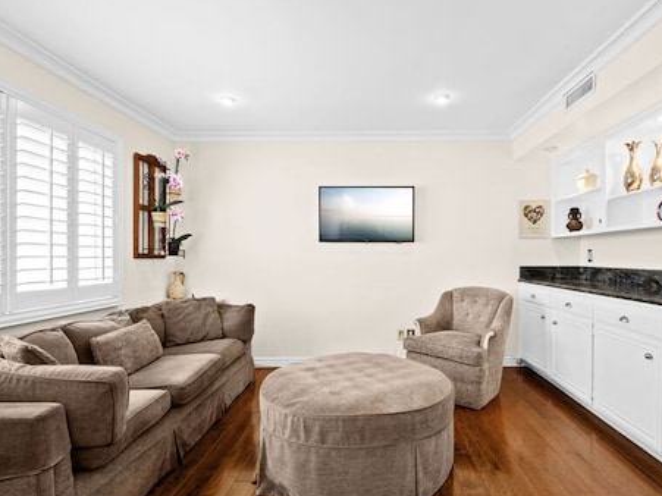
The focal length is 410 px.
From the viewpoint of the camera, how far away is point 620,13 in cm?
218

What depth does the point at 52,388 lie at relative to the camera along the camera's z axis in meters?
1.81

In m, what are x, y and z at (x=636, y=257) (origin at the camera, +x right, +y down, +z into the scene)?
(2.58, 0.08, 3.22)

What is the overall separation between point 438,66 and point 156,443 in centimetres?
295

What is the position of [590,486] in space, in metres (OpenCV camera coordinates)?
(1.39, 1.27, 2.02)

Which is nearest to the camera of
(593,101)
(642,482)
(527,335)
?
(642,482)

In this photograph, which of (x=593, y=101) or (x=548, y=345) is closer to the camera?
(x=593, y=101)

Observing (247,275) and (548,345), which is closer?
(548,345)

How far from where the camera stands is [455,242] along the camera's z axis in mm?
4364

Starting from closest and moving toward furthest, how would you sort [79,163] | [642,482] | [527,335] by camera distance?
[642,482] → [79,163] → [527,335]

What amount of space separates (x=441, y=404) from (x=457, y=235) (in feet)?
8.65

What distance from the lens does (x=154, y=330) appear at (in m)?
3.48

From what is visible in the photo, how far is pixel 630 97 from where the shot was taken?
2571mm

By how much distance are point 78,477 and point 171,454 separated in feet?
2.27

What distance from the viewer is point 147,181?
4230 millimetres

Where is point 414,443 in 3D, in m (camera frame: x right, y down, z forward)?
(0.41, 0.94, 1.91)

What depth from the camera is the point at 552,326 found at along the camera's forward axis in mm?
3477

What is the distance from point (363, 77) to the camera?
3113mm

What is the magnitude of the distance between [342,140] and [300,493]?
348cm

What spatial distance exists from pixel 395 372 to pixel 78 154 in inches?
111

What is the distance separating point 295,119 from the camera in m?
4.10

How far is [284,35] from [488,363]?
9.00ft

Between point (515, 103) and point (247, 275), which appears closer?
point (515, 103)
